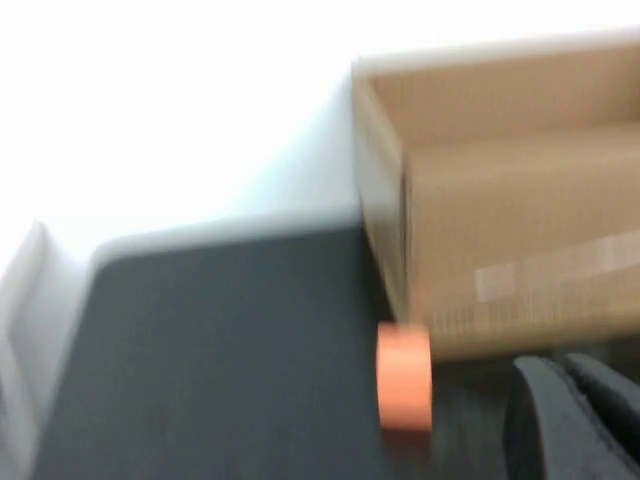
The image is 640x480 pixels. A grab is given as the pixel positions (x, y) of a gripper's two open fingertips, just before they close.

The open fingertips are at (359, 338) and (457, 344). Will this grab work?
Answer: No

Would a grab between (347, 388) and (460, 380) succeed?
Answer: Yes

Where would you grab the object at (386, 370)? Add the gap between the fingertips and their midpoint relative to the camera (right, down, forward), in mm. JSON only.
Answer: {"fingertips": [[360, 384], [448, 384]], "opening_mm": 64, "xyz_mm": [65, 100, 445]}

